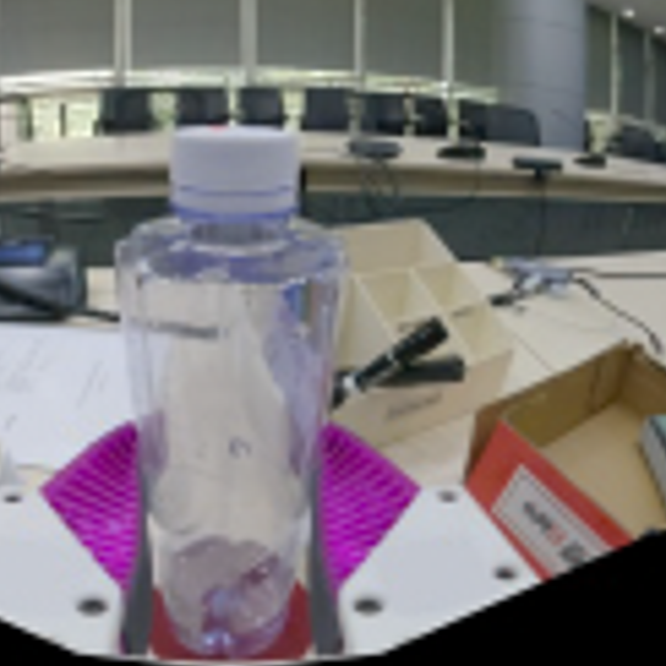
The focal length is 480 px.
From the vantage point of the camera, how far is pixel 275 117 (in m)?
4.616

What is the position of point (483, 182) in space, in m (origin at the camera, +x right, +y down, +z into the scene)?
(0.619, -0.561, 1.773)

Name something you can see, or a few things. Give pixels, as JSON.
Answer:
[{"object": "water bottle", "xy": [226, 368]}]

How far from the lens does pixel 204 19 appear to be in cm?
403.8

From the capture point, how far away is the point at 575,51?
342.1 cm

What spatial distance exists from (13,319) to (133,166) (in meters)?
1.215

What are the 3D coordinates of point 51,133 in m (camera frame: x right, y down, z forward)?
(-2.686, -1.870, 3.728)

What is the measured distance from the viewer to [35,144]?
1.881 m

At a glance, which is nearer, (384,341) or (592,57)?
(384,341)

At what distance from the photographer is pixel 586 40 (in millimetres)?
3434

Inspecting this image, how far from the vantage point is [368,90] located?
5.129 meters

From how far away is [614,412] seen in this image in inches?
15.84

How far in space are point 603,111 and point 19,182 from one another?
8058mm

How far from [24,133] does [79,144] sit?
263.5 cm

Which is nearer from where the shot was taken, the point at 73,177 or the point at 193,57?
the point at 73,177

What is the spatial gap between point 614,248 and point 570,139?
64.62 inches

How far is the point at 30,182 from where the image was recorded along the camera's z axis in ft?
4.528

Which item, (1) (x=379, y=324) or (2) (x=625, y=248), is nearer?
(1) (x=379, y=324)
